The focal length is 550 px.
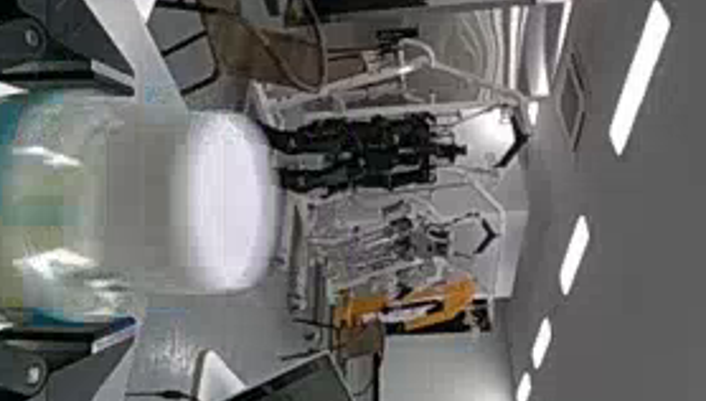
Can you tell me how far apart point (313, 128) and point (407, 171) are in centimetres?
61.5

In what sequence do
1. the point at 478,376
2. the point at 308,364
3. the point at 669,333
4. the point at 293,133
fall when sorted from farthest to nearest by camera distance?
1. the point at 478,376
2. the point at 669,333
3. the point at 293,133
4. the point at 308,364

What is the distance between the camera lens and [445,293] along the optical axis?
613.7cm

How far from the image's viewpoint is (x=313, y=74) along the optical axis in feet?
7.429

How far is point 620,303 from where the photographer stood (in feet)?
14.085

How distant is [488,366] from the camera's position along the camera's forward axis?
7.131m

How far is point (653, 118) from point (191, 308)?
318.7cm

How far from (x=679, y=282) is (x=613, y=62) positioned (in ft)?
6.147

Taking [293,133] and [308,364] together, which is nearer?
[308,364]

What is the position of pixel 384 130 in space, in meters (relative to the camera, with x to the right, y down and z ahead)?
(0.179, -0.393, 3.110)

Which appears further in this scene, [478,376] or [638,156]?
[478,376]

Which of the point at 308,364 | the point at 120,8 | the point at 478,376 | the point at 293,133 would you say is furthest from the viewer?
the point at 478,376

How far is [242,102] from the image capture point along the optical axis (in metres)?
3.321

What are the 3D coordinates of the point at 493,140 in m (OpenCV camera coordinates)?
(1.362, -0.578, 5.310)

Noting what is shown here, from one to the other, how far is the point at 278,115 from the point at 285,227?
33.18 inches

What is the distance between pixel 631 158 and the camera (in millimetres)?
4060

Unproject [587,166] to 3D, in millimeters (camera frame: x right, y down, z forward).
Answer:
(2150, -314, 4992)

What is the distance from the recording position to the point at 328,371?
1065 mm

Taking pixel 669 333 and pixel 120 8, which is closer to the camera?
pixel 120 8

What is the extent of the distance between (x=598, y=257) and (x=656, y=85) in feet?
5.571

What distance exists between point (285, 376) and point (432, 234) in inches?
127.28

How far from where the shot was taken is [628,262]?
13.678 ft

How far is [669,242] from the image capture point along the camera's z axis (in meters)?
3.535
